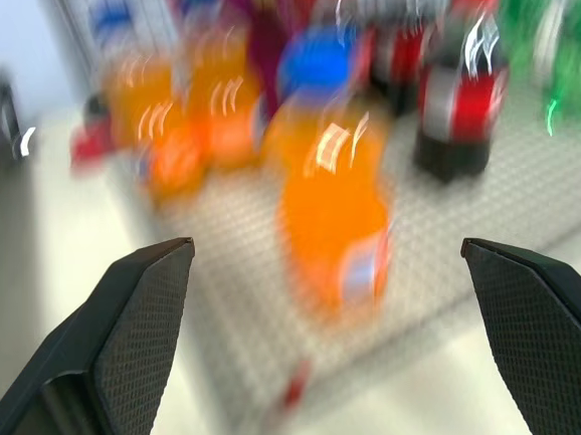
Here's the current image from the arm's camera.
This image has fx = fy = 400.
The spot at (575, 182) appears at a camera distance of 32.5 cm.
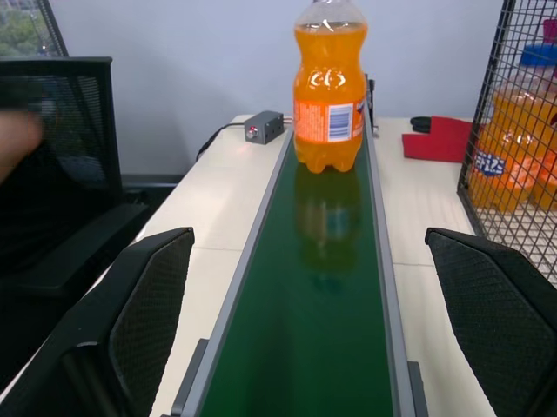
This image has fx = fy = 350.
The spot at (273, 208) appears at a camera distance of 27.2 cm.
